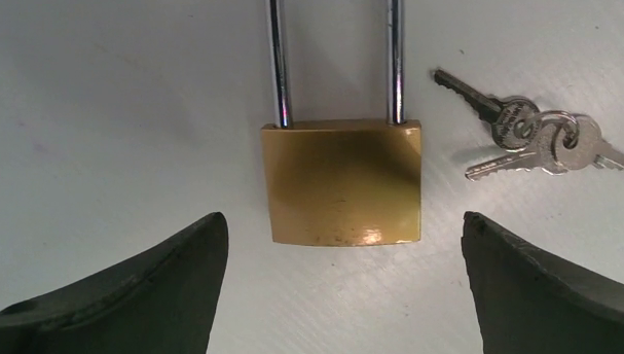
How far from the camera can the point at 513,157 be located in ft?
0.522

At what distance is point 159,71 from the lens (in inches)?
6.59

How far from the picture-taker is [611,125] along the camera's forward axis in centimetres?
15.1

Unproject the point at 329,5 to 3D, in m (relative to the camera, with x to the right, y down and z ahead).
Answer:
(0.006, -0.059, 0.150)

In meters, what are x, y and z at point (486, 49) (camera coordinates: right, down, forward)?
(0.061, -0.044, 0.148)

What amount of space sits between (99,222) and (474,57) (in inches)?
6.53

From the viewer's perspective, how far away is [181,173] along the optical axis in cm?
18.2

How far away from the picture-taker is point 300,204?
163mm

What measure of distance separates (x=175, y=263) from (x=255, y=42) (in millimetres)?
86

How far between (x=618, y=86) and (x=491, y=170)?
0.171ft

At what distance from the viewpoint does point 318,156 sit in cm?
15.6

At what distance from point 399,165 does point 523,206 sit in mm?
56

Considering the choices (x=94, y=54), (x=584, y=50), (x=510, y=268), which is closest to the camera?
(x=510, y=268)

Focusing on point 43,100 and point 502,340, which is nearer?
point 502,340

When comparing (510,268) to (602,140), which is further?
(602,140)

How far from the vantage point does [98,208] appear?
19.3cm

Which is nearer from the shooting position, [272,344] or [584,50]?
[584,50]

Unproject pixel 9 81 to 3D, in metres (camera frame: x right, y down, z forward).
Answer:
(-0.115, -0.036, 0.177)

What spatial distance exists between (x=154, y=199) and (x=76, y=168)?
0.110 feet

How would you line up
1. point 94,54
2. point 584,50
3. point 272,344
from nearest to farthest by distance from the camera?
1. point 584,50
2. point 94,54
3. point 272,344

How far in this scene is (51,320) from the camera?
67 millimetres

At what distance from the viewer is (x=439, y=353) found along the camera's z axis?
198mm
